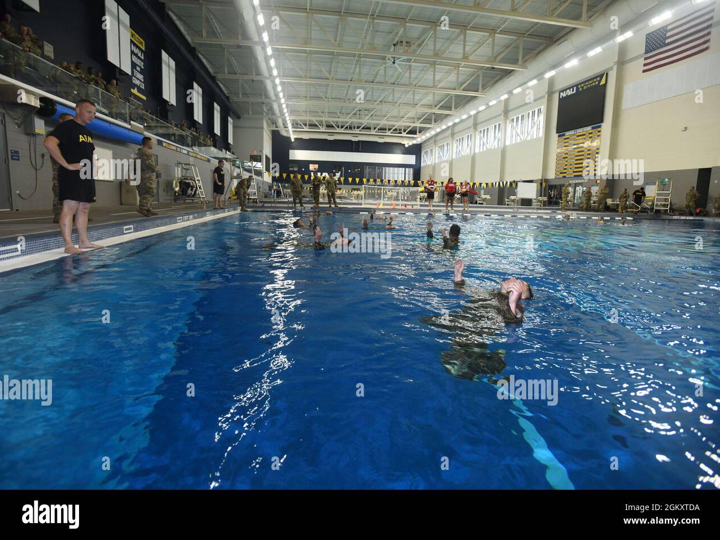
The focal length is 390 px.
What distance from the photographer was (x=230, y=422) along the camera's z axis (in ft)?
6.21

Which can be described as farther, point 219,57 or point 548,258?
point 219,57

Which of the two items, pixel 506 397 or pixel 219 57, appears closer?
pixel 506 397

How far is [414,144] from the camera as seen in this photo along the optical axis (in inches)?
1702

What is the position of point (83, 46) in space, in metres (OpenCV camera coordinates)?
(-8.30, -6.74, 11.80)

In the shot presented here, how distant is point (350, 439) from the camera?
182cm

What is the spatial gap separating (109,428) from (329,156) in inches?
1636

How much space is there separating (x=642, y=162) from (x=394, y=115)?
71.0 ft

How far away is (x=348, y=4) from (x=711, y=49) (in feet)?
43.0

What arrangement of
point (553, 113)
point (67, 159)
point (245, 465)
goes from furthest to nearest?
point (553, 113), point (67, 159), point (245, 465)

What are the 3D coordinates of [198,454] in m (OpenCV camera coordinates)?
(-0.69, 0.78, 1.67)

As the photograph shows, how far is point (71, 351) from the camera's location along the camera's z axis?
8.64 ft

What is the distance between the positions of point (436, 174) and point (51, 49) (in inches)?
1278

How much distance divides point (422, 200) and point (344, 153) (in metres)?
15.8

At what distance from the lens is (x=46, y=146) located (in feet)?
14.7

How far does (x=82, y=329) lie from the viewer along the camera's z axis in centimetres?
301

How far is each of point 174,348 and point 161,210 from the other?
10239 millimetres

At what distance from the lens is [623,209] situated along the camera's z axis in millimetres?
17427

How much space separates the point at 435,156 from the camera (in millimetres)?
38856

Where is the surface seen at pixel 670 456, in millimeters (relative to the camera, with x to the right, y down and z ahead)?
(1349, 812, 1702)

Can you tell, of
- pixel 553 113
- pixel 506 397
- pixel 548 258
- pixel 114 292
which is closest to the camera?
pixel 506 397

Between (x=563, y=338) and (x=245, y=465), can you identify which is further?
(x=563, y=338)

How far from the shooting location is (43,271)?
454 cm
